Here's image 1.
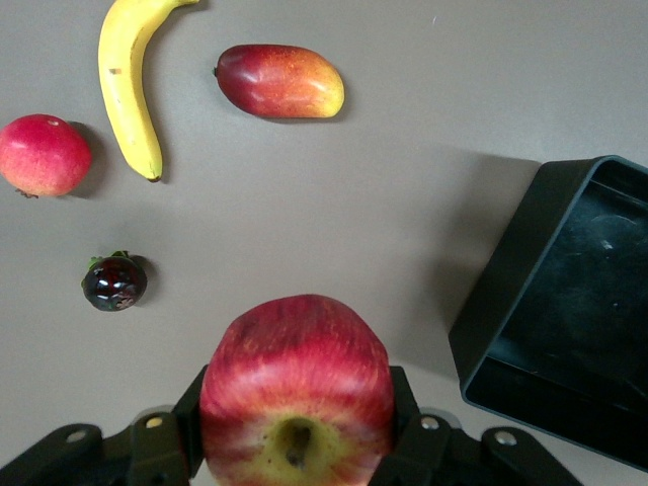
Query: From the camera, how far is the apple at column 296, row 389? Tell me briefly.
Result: It's roughly 11.2 cm from the lens.
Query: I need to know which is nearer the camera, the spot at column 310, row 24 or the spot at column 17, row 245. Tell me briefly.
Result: The spot at column 310, row 24, I think.
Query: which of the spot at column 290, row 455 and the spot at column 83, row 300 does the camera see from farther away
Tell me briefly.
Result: Looks like the spot at column 83, row 300.
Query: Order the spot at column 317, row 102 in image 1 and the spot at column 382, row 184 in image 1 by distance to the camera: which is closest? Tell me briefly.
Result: Looks like the spot at column 317, row 102 in image 1.
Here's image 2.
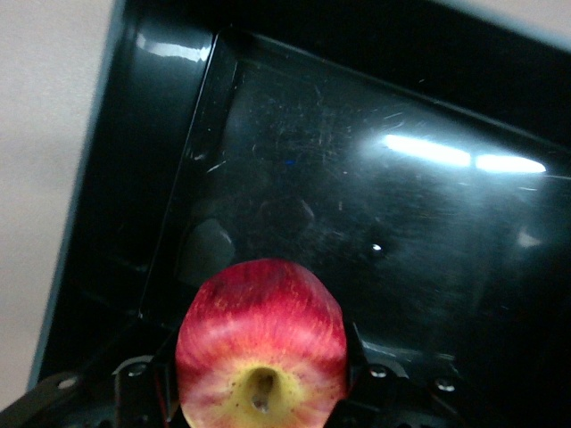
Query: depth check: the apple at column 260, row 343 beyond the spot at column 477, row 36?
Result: Nope.
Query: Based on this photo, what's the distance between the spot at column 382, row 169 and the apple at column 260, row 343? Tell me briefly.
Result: Estimated: 16.4 cm.
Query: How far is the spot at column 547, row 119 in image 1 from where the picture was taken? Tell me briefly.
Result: The camera is 39.8 cm from the spot at column 547, row 119 in image 1.
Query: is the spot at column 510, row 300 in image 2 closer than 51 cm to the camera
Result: Yep.
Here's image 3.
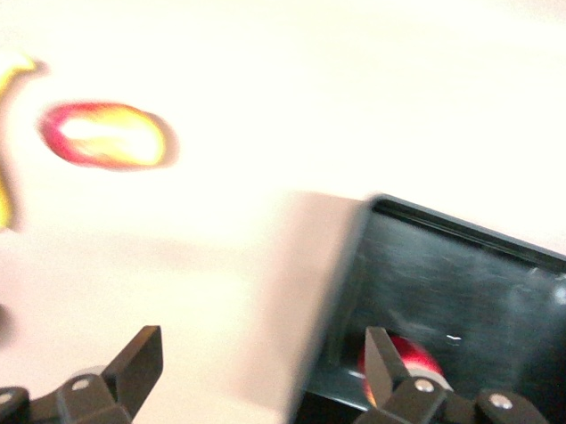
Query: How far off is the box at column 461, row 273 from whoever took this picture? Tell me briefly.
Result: 36.1 cm from the camera.
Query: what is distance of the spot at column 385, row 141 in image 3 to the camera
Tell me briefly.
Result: Depth: 35.7 cm.
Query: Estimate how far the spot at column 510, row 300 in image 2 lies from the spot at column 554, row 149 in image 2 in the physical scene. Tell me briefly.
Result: Around 11.1 cm, point to point.
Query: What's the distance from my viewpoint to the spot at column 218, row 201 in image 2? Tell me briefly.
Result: It's roughly 24.6 cm from the lens.
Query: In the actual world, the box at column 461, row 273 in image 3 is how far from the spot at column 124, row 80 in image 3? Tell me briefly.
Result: I'd say 41.5 cm.
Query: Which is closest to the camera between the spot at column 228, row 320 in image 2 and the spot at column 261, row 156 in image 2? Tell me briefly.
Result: Going with the spot at column 228, row 320 in image 2.
